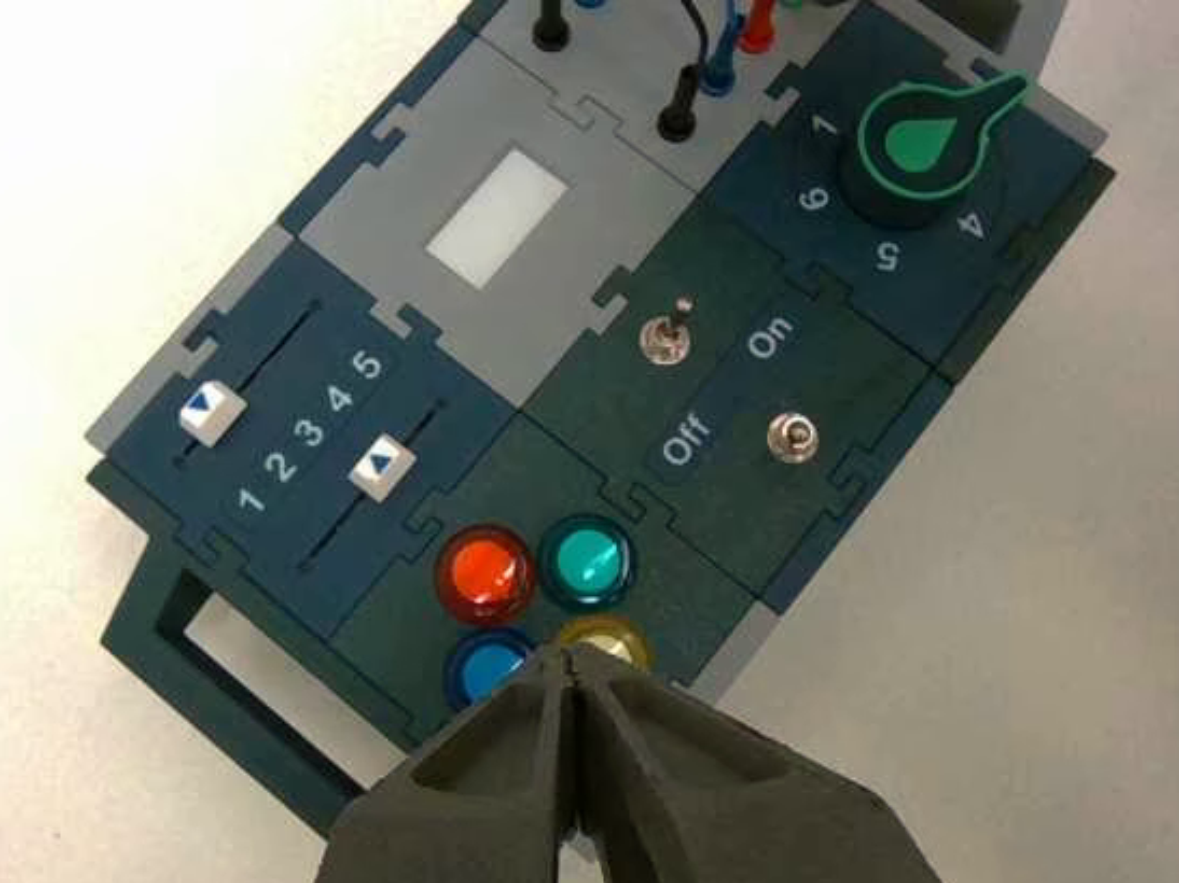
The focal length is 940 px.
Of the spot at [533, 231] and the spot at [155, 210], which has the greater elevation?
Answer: The spot at [533, 231].
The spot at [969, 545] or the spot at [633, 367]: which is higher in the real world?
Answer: The spot at [633, 367].
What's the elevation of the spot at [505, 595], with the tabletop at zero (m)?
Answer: 0.095m.
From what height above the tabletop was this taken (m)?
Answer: 0.390m.
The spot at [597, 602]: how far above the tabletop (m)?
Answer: 0.092m.
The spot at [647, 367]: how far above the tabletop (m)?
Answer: 0.086m.
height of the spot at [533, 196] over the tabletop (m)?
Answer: 0.085m.
